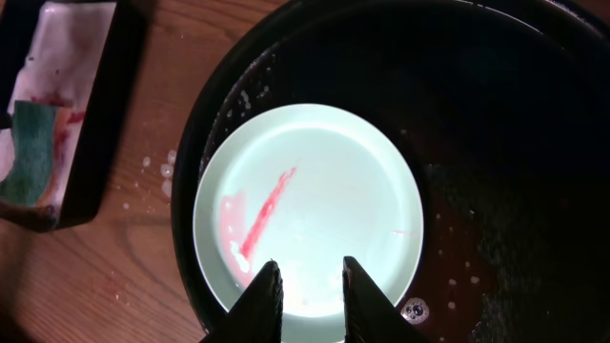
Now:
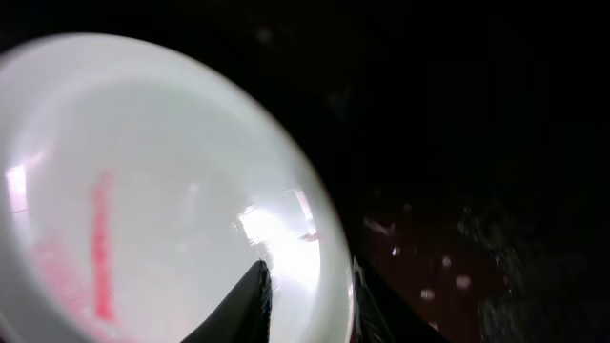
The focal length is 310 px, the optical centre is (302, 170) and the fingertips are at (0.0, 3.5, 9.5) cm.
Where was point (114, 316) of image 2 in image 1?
[249, 255]
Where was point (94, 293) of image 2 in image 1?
[246, 236]
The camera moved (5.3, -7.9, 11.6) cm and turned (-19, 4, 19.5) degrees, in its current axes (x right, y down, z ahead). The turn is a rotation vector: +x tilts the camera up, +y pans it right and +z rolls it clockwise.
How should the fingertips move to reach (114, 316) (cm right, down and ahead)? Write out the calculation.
In image 1: (249, 255)
Lens distortion: small
Without the rotation = (249, 255) rotated by (19, -4, -19.5) degrees = (243, 168)
Shift in y = 168 - 316 = -148 px
Pixels from centre = 168 - 170 = -2 px
Depth = (focal length × move down - pixels from centre × move ahead) / shift = (310 × (-7.9) - (-2) × 11.6) / (-148) = (-2449 - (-23.2)) / (-148) = -2425.8 / (-148) = 16.4 cm
Right of the camera ≈ -10.0 cm
Down from the camera ≈ 7.9 cm
Offset = (right, down, depth) - fingertips = (-10.0, 7.9, 16.4) - (0.0, 3.5, 9.5) = (-10.0, 4.4, 6.9) cm
Would closing now pinch that exact spot? no
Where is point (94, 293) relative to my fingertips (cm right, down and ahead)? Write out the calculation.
In image 1: (246, 236)
Lens distortion: small
Without the rotation = (246, 236) rotated by (19, -4, -19.5) degrees = (233, 153)
Shift in y = 153 - 293 = -140 px
Pixels from centre = 153 - 170 = -17 px
Depth = (focal length × move down - pixels from centre × move ahead) / shift = (310 × (-7.9) - (-17) × 11.6) / (-140) = (-2449 - (-197.2)) / (-140) = -2251.8 / (-140) = 16.1 cm
Right of the camera = (x - centre x) × depth / focal length = (94 - 302) × 16.1 / 310 = -10.8 cm
Down from the camera = (y - centre y) × depth / focal length = (293 - 170) × 16.1 / 310 = 6.4 cm
Offset = (right, down, depth) - fingertips = (-10.8, 6.4, 16.1) - (0.0, 3.5, 9.5) = (-10.8, 2.9, 6.6) cm
Would closing now pinch that exact spot? no
